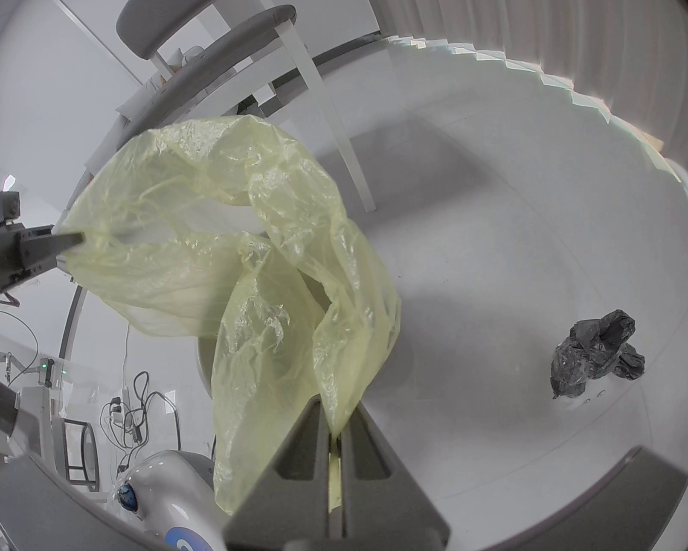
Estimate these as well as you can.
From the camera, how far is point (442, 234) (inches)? 17.3
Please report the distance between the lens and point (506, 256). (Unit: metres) 0.368
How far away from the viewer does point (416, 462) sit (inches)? 11.0
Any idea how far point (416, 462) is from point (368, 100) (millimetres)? 1191
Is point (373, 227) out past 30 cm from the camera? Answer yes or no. Yes
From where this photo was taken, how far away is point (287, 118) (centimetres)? 106.2
